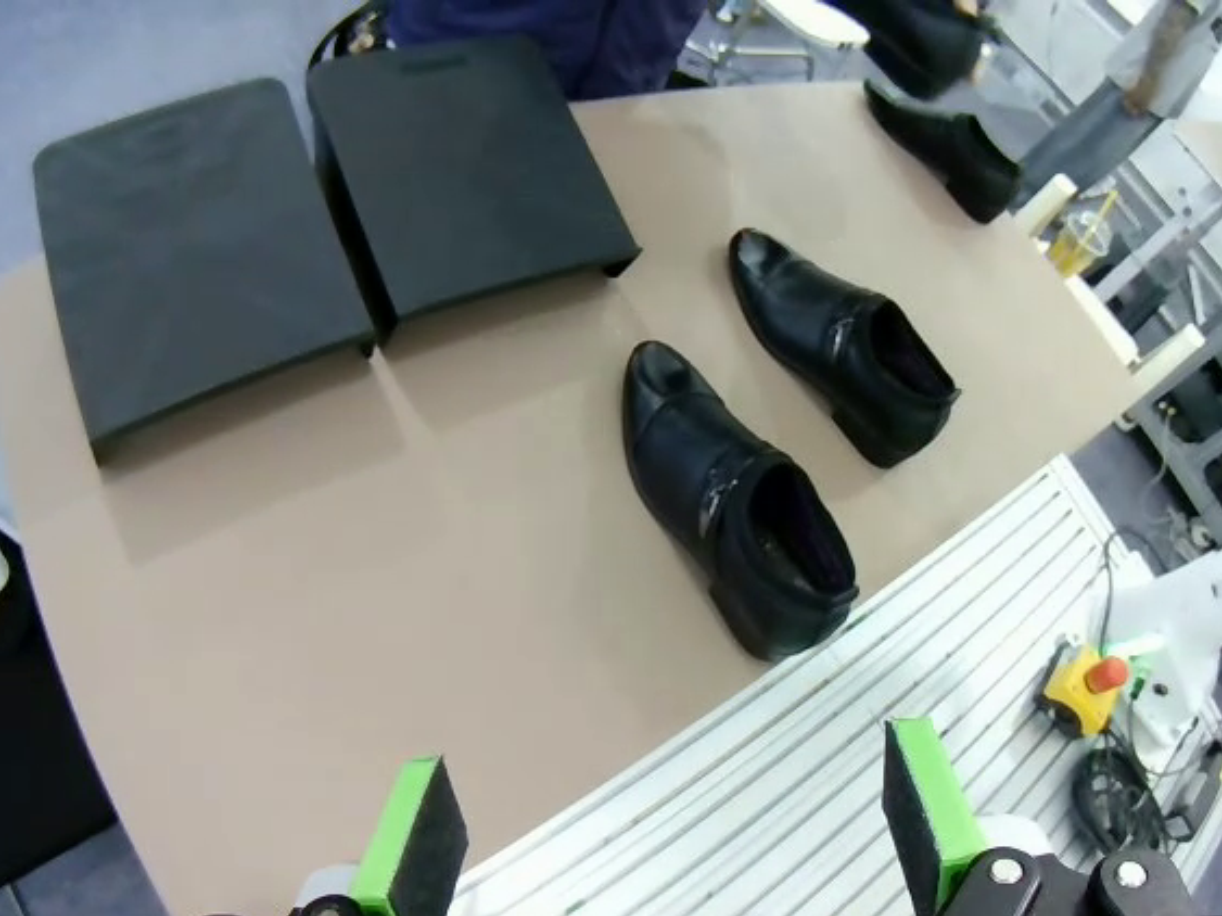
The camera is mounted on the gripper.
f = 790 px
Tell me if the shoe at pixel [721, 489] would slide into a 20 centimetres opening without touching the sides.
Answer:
Yep.
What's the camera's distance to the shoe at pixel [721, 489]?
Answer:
Approximately 52.7 centimetres.
